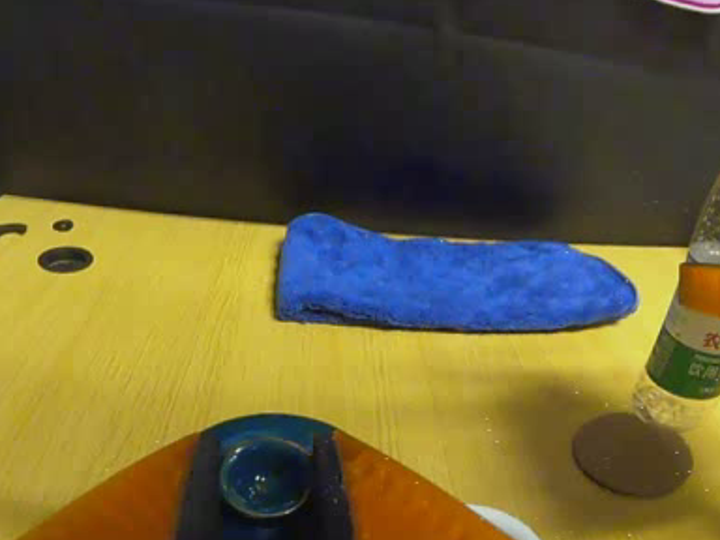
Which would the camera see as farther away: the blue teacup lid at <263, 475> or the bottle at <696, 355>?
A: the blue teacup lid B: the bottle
B: the bottle
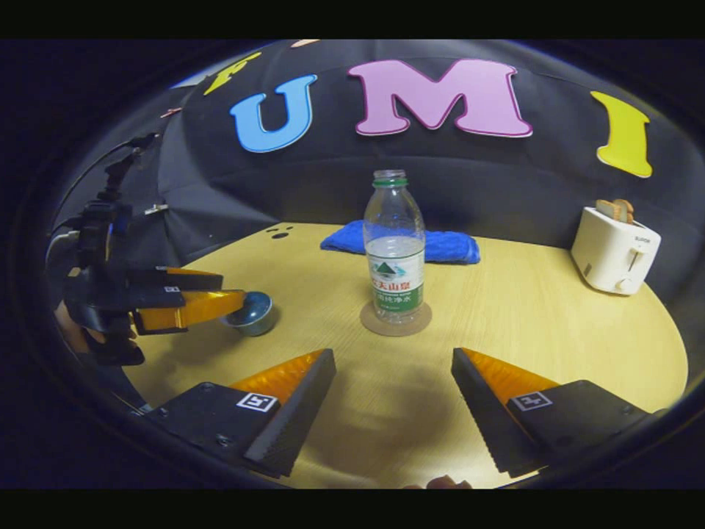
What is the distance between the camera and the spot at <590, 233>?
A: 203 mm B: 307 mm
B: 307 mm
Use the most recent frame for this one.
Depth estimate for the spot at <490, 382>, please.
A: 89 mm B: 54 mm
A: 89 mm
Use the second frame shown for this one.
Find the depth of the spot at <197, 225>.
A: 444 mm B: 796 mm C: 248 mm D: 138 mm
B: 796 mm
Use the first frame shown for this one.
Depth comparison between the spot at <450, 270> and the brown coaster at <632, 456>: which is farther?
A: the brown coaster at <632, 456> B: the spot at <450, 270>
B: the spot at <450, 270>
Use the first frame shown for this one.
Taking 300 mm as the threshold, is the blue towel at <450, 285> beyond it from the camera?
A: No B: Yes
B: Yes
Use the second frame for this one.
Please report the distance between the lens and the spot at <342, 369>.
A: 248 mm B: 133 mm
A: 248 mm
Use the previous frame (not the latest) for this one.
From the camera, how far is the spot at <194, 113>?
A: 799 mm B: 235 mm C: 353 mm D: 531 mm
D: 531 mm
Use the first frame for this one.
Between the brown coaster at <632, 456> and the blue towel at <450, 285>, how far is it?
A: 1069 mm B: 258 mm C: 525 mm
B: 258 mm
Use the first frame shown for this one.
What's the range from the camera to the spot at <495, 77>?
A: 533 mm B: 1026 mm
A: 533 mm
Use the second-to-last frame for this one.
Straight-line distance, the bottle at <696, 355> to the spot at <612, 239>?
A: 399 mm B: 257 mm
A: 399 mm
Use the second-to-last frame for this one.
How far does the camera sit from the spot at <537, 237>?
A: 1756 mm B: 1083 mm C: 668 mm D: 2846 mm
C: 668 mm
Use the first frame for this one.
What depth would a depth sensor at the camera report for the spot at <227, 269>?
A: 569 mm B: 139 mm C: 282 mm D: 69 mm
A: 569 mm
